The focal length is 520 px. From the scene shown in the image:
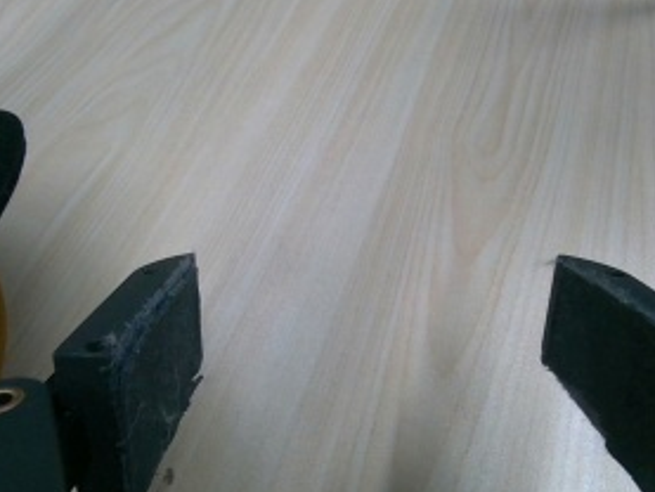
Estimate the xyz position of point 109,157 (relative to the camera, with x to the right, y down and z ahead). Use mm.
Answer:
(-97, -39, 229)

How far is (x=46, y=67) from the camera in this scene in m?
0.27

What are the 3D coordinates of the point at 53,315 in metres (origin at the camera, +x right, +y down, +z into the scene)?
(-0.099, 0.025, 0.184)

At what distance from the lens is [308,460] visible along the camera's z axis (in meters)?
0.15

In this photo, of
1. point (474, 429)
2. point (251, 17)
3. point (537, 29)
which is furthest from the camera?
point (251, 17)

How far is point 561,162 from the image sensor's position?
20.2 cm

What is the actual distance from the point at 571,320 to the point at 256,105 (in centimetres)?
18.4

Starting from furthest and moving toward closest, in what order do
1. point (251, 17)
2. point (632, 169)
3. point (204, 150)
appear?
1. point (251, 17)
2. point (204, 150)
3. point (632, 169)

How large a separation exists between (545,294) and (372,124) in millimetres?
103

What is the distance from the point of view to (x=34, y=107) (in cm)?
25.4

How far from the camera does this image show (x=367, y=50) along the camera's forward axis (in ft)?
0.84

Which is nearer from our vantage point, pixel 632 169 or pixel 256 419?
pixel 256 419

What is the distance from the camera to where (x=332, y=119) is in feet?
0.75

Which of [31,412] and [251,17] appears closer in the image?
[31,412]

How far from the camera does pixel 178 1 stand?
0.30 m

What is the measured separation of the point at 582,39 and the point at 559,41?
1.1cm

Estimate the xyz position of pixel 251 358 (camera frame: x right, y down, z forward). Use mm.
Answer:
(-25, 37, 167)

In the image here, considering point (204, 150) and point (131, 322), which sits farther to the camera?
point (204, 150)

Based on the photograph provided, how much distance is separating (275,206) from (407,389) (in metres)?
0.09

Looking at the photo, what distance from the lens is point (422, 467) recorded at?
0.469 ft

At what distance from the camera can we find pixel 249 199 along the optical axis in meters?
0.21

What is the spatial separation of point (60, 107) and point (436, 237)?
193 mm

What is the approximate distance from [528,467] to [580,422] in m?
0.02
